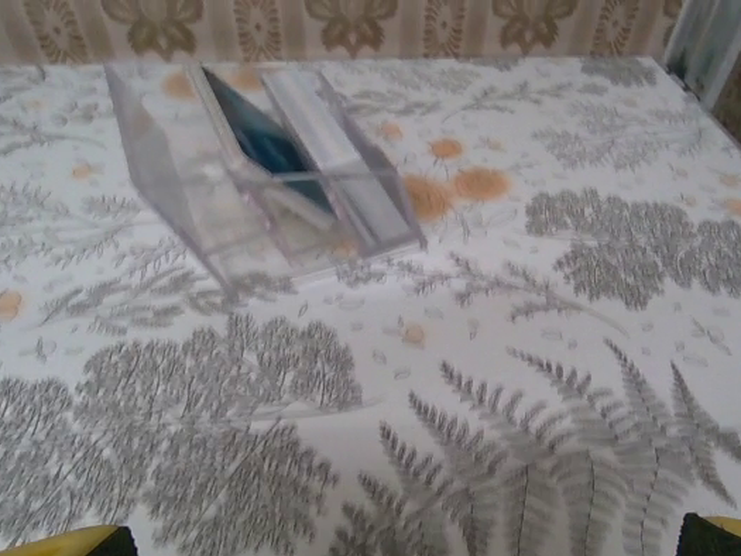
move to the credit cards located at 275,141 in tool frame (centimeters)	left 6.1, up 4.6, forward 21.0
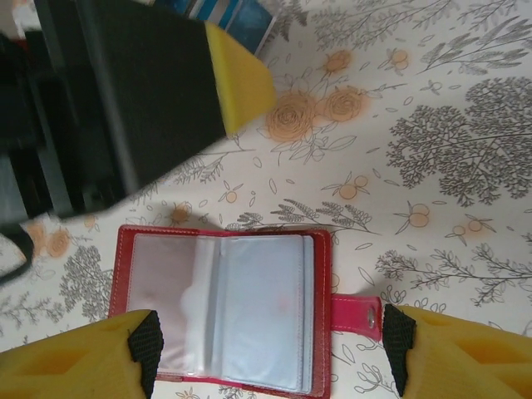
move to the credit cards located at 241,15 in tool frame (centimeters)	left 2.1, up 9.6, forward 22.6
